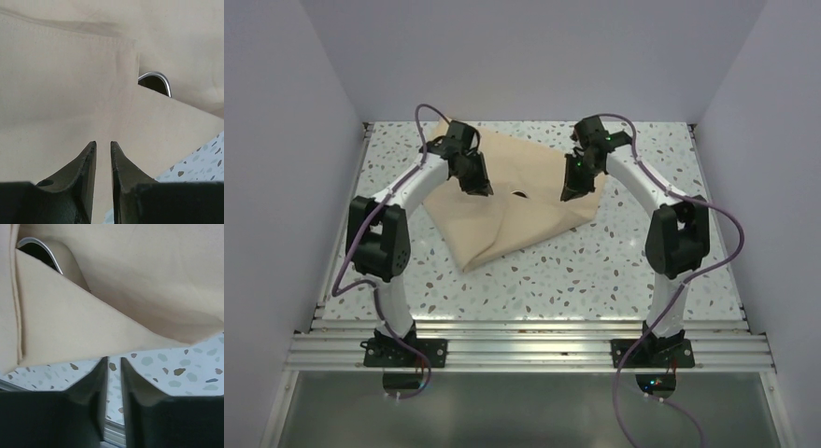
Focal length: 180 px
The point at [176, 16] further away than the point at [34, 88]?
Yes.
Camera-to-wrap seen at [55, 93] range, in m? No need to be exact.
0.19 meters.
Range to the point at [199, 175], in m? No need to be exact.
0.42 meters.
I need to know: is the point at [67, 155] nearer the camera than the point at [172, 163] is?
Yes.
